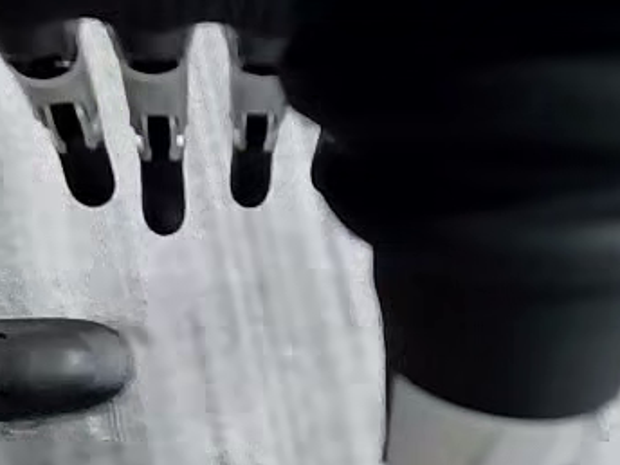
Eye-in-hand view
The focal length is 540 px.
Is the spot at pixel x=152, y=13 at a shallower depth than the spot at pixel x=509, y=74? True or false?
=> false
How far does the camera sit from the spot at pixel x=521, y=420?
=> Around 60mm.
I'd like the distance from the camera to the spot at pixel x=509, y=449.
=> It's 63mm away.
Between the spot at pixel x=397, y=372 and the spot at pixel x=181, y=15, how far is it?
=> I'd say 52mm.
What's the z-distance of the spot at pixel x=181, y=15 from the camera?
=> About 71mm.
